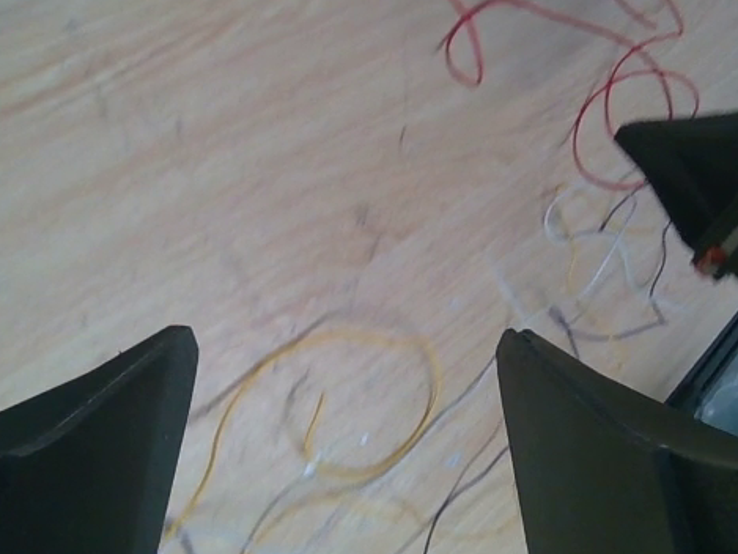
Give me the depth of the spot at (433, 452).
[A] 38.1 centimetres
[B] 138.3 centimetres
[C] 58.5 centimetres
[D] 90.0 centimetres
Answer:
A
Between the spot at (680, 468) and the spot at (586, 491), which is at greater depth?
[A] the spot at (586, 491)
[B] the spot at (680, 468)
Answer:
A
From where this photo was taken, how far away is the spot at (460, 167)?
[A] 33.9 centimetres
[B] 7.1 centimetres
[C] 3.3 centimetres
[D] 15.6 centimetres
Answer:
A
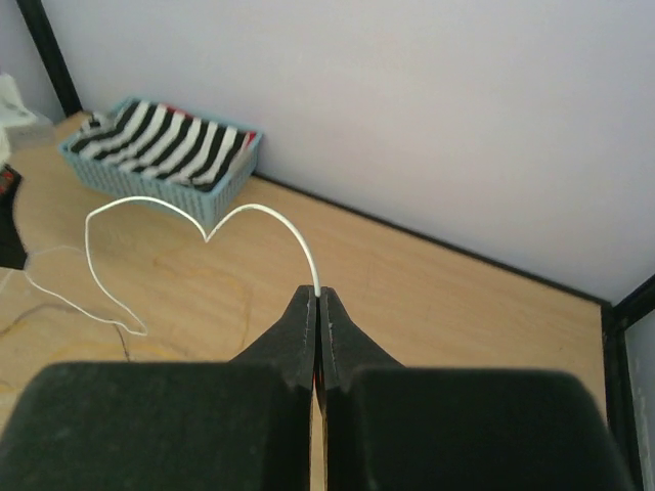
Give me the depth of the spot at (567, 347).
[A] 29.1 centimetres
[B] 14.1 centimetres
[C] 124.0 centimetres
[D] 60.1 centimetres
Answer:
D
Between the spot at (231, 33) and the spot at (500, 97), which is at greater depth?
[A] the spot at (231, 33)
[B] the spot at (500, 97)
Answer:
A
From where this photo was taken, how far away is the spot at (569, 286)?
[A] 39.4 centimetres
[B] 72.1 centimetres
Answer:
B
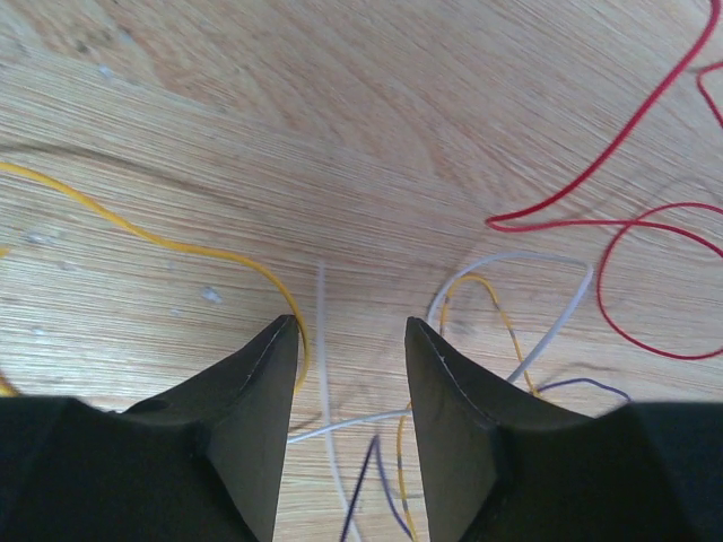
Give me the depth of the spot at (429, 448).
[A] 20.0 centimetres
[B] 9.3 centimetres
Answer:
B
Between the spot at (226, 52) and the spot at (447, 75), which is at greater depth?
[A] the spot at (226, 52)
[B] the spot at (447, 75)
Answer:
B
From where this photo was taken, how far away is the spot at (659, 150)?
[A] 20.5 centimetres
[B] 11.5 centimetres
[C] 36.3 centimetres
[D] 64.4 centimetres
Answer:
A
